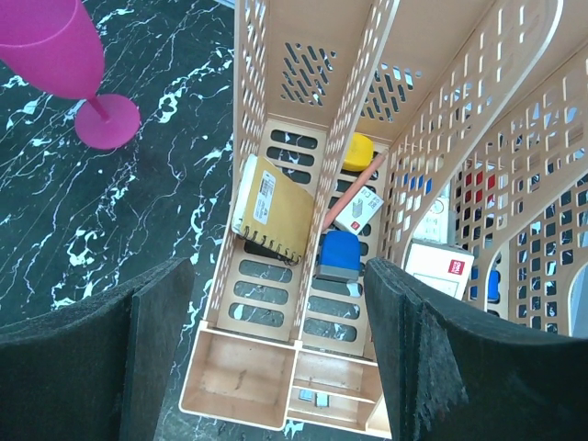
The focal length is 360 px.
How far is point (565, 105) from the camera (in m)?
0.273
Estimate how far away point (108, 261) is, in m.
0.387
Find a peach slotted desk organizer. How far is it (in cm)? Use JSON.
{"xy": [387, 71], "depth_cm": 33.2}
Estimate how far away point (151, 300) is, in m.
0.107
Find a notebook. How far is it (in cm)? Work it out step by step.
Pixel: (272, 216)
Edge pixels: (265, 247), (282, 172)
Size in the image = √((282 − 265)² + (247 − 172)²) = 77 px
True size ≈ 7.9 cm
Distance = focal length × true size ÷ size in the image = 360 × 7.9 ÷ 77 = 36.9 cm
